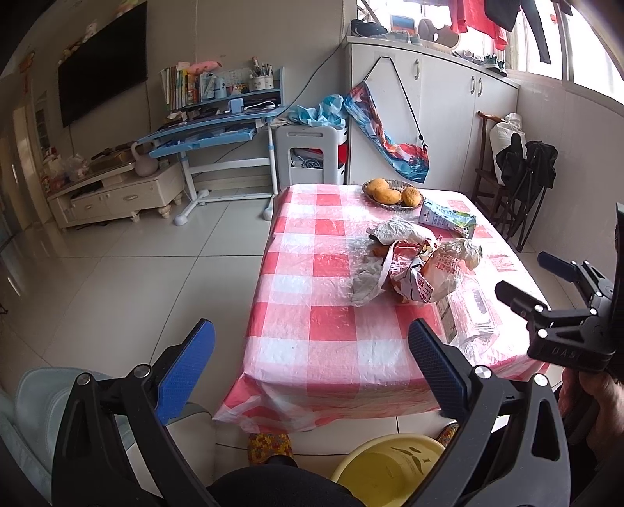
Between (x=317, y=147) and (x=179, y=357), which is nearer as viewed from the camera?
(x=179, y=357)

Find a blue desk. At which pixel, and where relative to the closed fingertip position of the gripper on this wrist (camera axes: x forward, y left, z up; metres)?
[211, 137], offset (0.811, 0.455, 0.570)

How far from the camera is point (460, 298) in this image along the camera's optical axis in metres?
0.27

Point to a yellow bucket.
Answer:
(386, 464)

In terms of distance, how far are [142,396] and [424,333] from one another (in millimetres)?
112

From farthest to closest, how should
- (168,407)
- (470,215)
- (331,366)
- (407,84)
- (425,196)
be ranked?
(407,84) > (425,196) > (470,215) > (331,366) > (168,407)

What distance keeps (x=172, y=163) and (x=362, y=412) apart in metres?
1.68

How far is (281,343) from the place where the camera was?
0.26m

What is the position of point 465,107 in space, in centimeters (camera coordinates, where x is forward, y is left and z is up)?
(102.7, -94.1, 88.8)

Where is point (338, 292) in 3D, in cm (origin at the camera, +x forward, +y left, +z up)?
(32.8, -3.8, -5.4)

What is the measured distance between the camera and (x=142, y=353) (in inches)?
25.98

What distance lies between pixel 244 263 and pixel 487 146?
63.47 inches

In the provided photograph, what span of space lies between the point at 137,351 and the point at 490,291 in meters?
1.04

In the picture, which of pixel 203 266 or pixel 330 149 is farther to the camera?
pixel 330 149

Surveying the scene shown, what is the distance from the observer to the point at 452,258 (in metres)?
0.26

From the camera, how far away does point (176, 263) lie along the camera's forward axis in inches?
41.03

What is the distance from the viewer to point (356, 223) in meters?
0.47

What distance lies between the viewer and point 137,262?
1054mm

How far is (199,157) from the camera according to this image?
1.45 m
